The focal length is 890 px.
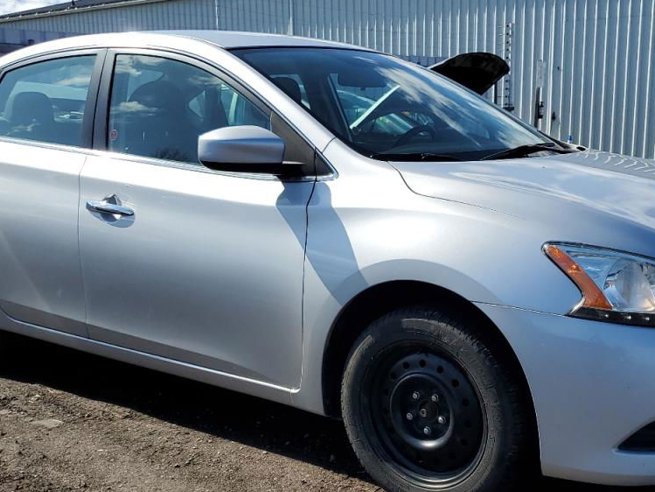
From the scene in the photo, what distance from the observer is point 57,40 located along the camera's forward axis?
4.47 metres

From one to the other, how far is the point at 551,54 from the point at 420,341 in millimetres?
19667

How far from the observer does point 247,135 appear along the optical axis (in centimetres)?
323

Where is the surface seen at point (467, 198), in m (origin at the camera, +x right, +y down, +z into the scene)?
(0.47, -0.16, 2.96)

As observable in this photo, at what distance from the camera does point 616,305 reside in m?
2.64

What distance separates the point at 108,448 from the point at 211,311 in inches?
32.9

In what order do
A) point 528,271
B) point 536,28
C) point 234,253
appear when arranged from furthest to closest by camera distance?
point 536,28
point 234,253
point 528,271

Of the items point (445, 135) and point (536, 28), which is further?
point (536, 28)

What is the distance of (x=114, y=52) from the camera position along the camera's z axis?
4125mm

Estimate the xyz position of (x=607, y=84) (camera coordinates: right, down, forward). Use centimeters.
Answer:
(647, -372, 2051)

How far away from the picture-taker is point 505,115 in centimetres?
434

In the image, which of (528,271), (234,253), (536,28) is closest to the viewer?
(528,271)

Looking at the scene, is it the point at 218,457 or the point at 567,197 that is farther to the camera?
the point at 218,457

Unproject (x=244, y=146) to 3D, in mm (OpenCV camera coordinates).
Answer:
(-294, -351, 3195)

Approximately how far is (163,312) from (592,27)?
18918mm

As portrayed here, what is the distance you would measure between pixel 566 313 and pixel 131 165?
2028 millimetres

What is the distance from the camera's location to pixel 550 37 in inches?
838

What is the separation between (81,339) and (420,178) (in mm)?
1872

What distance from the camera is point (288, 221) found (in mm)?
3285

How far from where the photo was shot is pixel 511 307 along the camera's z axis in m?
2.75

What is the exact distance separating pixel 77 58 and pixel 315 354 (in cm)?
200

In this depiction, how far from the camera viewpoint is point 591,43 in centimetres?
2058

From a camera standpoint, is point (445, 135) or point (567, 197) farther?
point (445, 135)
